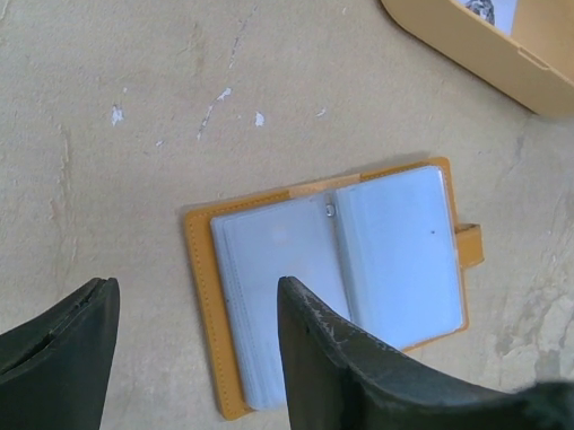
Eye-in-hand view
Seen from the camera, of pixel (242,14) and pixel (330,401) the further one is pixel (242,14).
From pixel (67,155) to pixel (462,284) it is 0.225m.
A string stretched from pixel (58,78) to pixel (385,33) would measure 0.181m.
